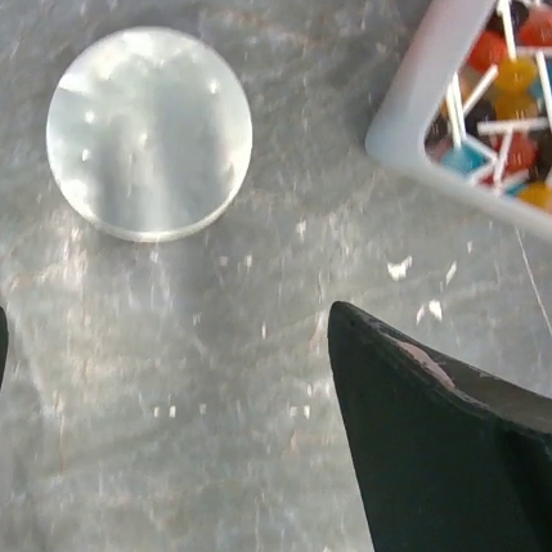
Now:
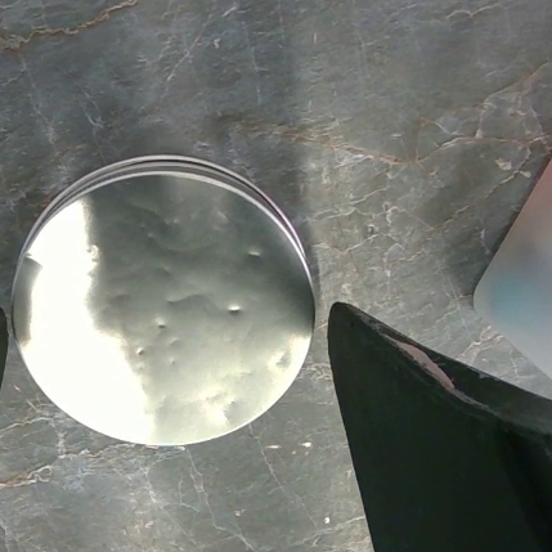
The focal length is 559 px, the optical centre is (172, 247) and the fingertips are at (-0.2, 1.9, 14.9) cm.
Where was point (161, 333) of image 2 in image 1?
[146, 145]
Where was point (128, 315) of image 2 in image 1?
[124, 130]
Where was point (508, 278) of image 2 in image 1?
[388, 130]
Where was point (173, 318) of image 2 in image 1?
[155, 134]
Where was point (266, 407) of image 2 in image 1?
[217, 210]
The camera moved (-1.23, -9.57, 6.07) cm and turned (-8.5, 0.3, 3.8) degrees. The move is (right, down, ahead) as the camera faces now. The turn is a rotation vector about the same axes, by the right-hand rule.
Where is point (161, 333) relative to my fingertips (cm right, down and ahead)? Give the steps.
In image 1: (146, 145)
Lens distortion: small
With the camera's turn undone = (146, 145) rotated by (8.5, -0.3, -3.8) degrees = (132, 58)
Shift in y = 58 - 333 = -275 px
Pixels from centre = 58 - 247 = -189 px
Depth = (focal length * move down - pixels from centre * move ahead) / shift = (559 * (-9.57) - (-189) * 6.07) / (-275) = (-5349.63 - (-1147.23)) / (-275) = -4202.4 / (-275) = 15.3 cm
Right of the camera = (x - centre x) * depth / focal length = (161 - 172) * 15.3 / 559 = -0.3 cm
Down from the camera = (y - centre y) * depth / focal length = (333 - 247) * 15.3 / 559 = 2.4 cm
From the fingertips = (right, down, depth) - fingertips = (-0.3, 2.4, 15.3) - (-0.2, 1.9, 14.9) = (-0.1, 0.5, 0.4) cm
Between the fingers? yes
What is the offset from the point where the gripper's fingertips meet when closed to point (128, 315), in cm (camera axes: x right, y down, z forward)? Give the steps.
In image 1: (124, 130)
Lens distortion: small
With the camera's turn undone = (124, 130) rotated by (8.5, -0.3, -3.8) degrees = (108, 44)
Shift in y = 44 - 315 = -271 px
Pixels from centre = 44 - 247 = -203 px
Depth = (focal length * move down - pixels from centre * move ahead) / shift = (559 * (-9.57) - (-203) * 6.07) / (-271) = (-5349.63 - (-1232.21)) / (-271) = -4117.42 / (-271) = 15.2 cm
Right of the camera = (x - centre x) * depth / focal length = (128 - 172) * 15.2 / 559 = -1.2 cm
Down from the camera = (y - centre y) * depth / focal length = (315 - 247) * 15.2 / 559 = 1.8 cm
From the fingertips = (right, down, depth) - fingertips = (-1.2, 1.8, 15.2) - (-0.2, 1.9, 14.9) = (-1.0, -0.1, 0.3) cm
Between the fingers? yes
